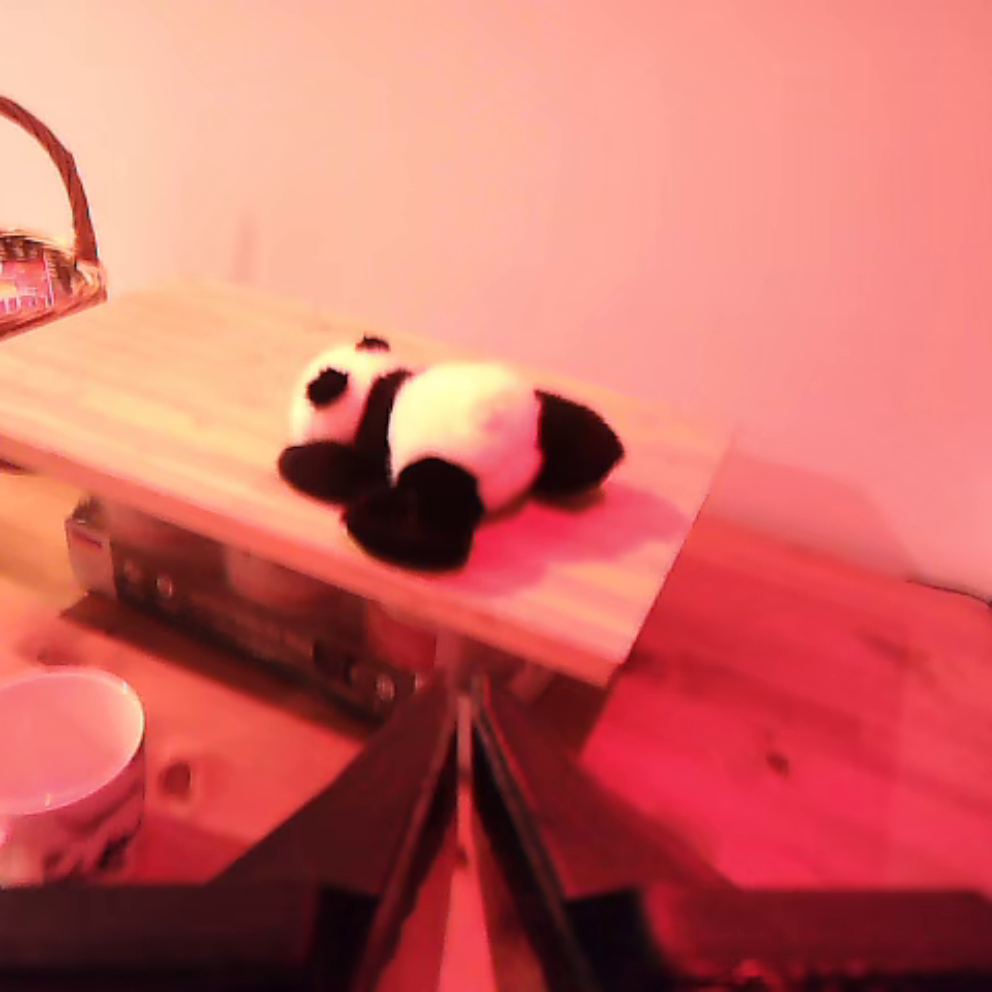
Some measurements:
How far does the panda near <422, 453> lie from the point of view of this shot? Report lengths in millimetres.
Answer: 467 mm
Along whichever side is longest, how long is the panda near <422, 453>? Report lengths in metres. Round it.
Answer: 0.17 m
